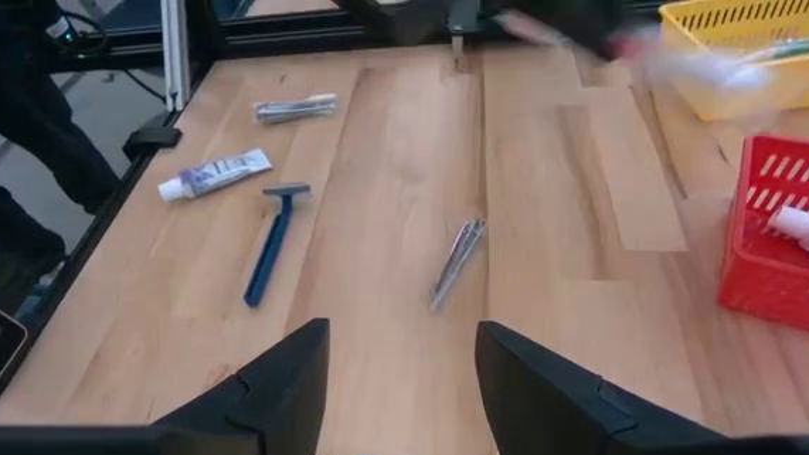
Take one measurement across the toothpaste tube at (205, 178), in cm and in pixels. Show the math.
True size ≈ 10.1 cm
Edges: (159, 194), (266, 158)
Size in pixels = sqrt((266 - 159)^2 + (194 - 158)^2) = 113 px
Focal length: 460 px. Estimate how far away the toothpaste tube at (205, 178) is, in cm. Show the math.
Depth = focal length * true size / size in pixels = 460 * 10.1 / 113 = 41.1 cm
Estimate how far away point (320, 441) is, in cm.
26.6
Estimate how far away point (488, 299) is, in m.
0.309
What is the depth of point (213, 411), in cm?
6.3
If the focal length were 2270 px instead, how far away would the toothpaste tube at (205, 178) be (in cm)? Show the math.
Depth = focal length * true size / size in pixels = 2270 * 10.1 / 113 = 202.9 cm
